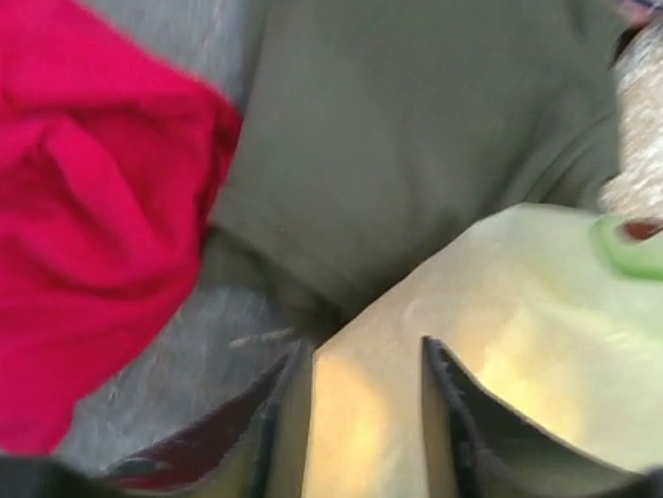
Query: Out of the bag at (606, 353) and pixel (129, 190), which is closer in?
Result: The bag at (606, 353), I think.
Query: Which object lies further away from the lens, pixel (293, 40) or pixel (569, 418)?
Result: Probably pixel (293, 40).
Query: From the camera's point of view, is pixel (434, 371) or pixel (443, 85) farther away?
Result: It's pixel (443, 85).
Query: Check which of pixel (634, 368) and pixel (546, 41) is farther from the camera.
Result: Pixel (546, 41) is more distant.
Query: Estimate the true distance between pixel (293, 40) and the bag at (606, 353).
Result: approx 22.3 cm
